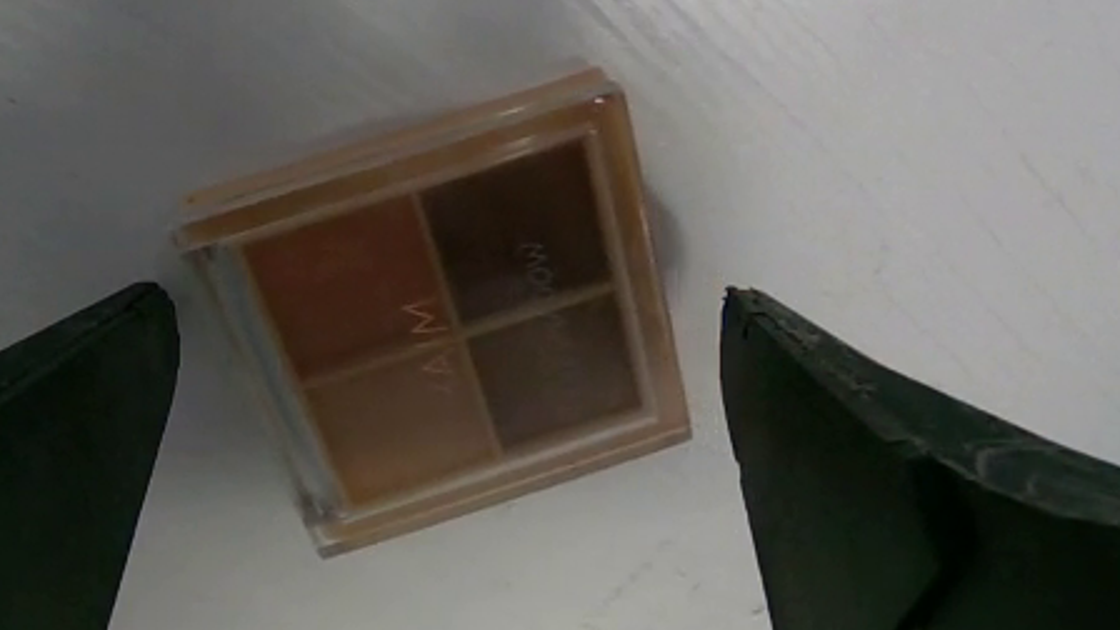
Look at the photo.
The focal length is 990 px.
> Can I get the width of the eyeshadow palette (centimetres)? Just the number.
6.5
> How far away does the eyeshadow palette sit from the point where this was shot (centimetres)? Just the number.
15.2
